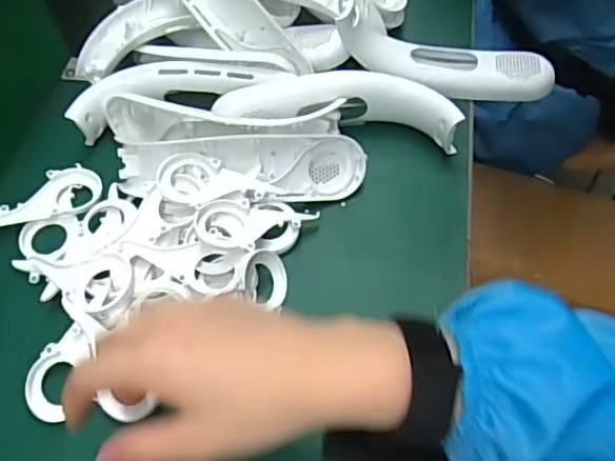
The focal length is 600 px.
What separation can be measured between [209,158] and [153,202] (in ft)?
0.176

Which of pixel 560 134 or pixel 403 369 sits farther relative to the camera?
pixel 560 134

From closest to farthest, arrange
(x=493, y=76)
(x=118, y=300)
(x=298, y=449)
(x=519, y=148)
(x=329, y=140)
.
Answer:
1. (x=298, y=449)
2. (x=118, y=300)
3. (x=329, y=140)
4. (x=493, y=76)
5. (x=519, y=148)

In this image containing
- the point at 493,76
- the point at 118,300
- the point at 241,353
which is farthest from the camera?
the point at 493,76

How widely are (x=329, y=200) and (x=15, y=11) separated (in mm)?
355

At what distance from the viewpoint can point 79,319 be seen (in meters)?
0.398

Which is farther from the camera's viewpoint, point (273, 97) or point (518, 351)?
point (273, 97)

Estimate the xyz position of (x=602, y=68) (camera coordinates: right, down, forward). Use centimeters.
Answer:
(37.9, -20.8, 76.5)

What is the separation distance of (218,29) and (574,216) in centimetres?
63.5

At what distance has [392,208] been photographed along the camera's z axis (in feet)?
1.567

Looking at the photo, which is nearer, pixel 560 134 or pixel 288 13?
pixel 288 13

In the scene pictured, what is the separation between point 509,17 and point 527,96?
1.056 ft

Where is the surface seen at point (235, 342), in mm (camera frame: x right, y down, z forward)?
(-33, 51, 271)

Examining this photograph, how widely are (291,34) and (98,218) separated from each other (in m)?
0.237

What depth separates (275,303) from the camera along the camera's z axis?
42.7cm

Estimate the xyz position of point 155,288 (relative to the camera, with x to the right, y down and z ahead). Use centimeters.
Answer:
(-10.5, 4.0, 41.0)

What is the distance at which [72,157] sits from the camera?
0.517 meters

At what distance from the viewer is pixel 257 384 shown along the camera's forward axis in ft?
0.861

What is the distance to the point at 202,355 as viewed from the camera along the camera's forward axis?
267 millimetres

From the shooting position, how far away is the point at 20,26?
1.845 feet

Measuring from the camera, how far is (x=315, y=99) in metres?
0.488

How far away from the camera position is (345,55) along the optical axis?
52.6 cm

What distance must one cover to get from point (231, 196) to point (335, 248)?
8.9cm
